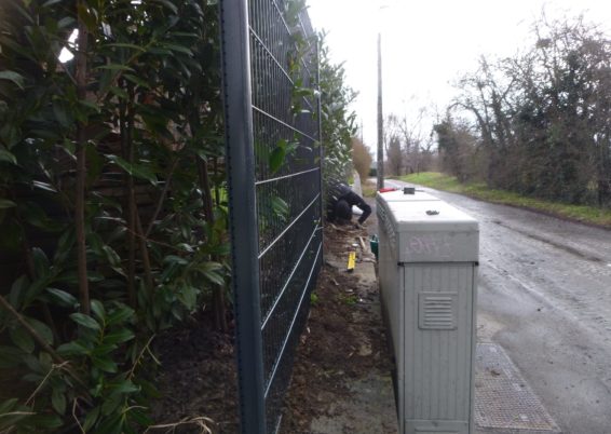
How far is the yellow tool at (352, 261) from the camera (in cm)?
752.5
